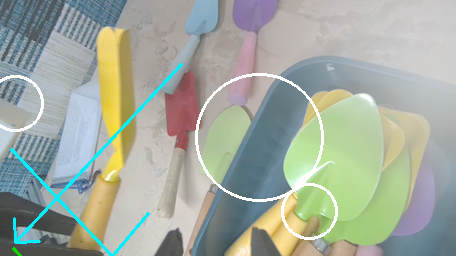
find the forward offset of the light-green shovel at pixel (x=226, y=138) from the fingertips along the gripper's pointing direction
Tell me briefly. 20.4cm or so.
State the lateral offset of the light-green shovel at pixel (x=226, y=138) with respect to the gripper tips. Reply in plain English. Roughly 1.4cm to the right for the light-green shovel at pixel (x=226, y=138).
